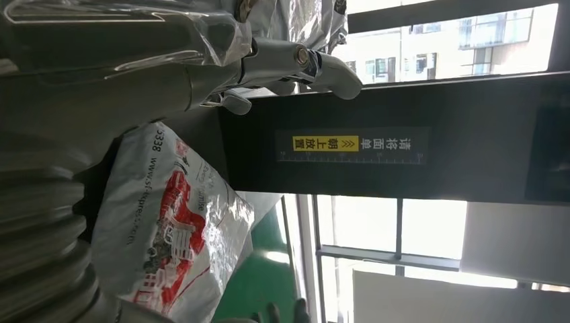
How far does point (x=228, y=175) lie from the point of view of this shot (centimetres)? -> It's roughly 46.7 cm from the lens.
